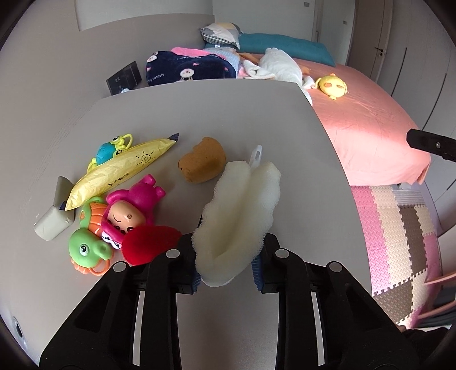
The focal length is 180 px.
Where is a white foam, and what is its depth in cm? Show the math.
Location: (238, 216)
Edge pixels: (204, 208), (265, 235)
Apparent span = √((265 - 204)² + (235 - 208)²) = 67 px
Actual span ≈ 3.5 cm
Distance = focal length · actual span / apparent span = 180 · 3.5 / 67 = 9.4 cm
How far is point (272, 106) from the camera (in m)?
0.252
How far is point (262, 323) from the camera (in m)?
0.094
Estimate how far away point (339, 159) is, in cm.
18.5
